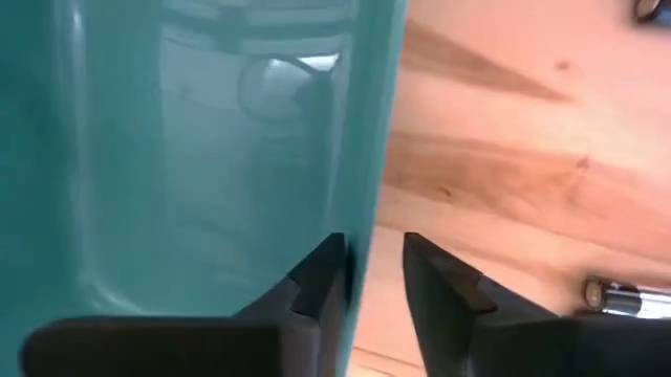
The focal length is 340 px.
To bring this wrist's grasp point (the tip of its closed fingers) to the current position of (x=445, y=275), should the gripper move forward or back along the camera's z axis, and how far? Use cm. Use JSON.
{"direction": "back", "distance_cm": 3.5}

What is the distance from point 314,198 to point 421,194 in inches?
1.71

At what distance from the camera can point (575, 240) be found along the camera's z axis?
13.3 centimetres

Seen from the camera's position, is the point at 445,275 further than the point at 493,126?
No

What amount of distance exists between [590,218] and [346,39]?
11.6 centimetres

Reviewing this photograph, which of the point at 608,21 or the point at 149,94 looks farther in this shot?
the point at 149,94

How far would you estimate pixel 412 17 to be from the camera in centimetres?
11.9

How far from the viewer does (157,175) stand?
146 mm

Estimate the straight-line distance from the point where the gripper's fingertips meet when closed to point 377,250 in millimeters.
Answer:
36

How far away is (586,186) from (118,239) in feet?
0.658

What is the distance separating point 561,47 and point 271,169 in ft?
0.376

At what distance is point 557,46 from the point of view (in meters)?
0.116

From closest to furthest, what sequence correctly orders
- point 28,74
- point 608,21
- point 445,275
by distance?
point 445,275 < point 608,21 < point 28,74

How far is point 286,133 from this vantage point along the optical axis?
13.3 cm

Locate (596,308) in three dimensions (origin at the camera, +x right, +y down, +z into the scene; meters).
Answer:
(0.106, 0.048, 0.138)

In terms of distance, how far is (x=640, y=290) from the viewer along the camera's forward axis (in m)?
0.132

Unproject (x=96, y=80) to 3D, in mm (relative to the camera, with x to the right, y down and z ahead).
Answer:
(-101, -47, 139)

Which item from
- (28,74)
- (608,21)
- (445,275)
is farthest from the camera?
(28,74)

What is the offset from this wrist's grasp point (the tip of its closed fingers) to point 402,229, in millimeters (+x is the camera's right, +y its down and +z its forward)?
(16, -3, 31)

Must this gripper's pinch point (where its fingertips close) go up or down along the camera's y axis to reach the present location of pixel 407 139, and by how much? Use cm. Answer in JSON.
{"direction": "up", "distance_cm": 3.9}

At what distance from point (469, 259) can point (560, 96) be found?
7.0 centimetres

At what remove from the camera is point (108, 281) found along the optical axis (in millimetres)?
163

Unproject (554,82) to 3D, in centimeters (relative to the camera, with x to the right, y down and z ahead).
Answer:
(7.7, -3.9, 11.9)

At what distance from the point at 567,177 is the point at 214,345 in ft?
0.451

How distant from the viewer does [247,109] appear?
133mm

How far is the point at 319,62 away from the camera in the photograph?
0.410ft

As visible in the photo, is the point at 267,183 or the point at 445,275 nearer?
the point at 445,275
